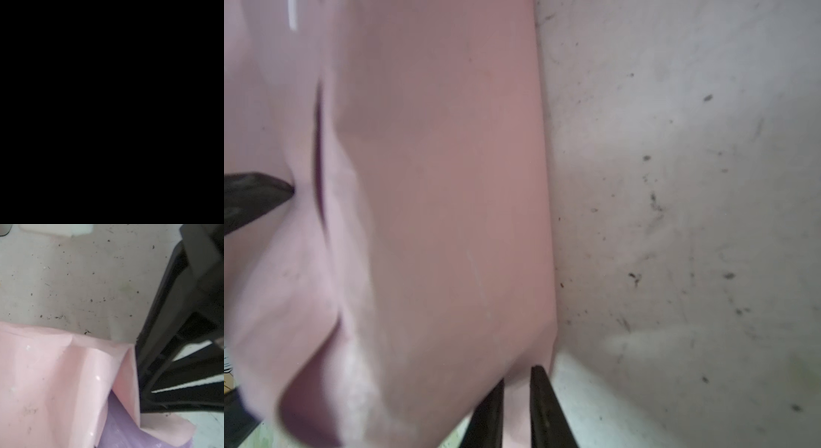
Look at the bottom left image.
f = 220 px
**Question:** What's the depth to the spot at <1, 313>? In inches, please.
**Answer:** Approx. 7.1 in.

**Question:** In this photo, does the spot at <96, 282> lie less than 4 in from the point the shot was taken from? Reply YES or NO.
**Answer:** NO.

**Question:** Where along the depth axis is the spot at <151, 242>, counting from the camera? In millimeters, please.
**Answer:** Approx. 217 mm.

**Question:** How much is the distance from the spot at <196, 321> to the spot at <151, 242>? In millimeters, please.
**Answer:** Approx. 141 mm.

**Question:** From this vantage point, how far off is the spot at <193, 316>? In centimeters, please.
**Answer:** Approx. 9.4 cm.

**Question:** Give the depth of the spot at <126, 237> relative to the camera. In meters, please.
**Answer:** Approx. 0.217 m.

